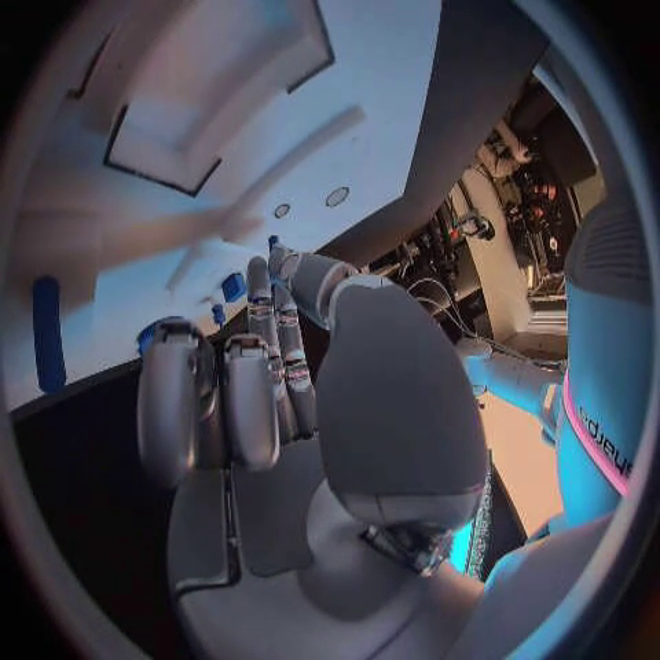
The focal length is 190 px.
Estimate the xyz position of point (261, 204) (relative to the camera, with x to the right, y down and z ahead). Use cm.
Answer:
(-4.4, -6.8, 11.1)

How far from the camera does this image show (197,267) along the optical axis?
12.8 cm

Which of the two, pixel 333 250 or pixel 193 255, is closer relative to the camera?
pixel 193 255

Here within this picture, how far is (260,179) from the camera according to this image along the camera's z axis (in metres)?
0.092

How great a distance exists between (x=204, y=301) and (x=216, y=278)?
4.8 centimetres

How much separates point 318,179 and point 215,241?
8.3 cm

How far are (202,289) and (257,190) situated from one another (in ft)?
0.361

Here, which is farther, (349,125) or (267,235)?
(267,235)

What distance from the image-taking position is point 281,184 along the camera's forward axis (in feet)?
0.342

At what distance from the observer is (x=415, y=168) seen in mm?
166

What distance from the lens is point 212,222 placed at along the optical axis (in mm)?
99

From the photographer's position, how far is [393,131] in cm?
10.3

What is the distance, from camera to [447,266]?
20.61 inches

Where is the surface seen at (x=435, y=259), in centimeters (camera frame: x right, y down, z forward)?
(36.7, -18.6, 54.5)

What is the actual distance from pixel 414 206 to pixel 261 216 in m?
0.293

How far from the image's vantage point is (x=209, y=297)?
18.5cm

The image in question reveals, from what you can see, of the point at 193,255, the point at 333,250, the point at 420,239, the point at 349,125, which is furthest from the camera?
the point at 420,239

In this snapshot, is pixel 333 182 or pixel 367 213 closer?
pixel 333 182

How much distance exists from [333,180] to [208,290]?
0.149m

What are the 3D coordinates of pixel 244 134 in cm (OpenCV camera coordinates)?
(-3.7, -7.1, 6.1)

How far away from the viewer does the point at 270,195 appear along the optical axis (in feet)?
0.355

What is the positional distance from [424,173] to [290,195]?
0.184 m

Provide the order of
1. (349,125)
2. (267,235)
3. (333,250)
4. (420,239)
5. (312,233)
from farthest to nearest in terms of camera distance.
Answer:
(420,239) → (333,250) → (312,233) → (267,235) → (349,125)
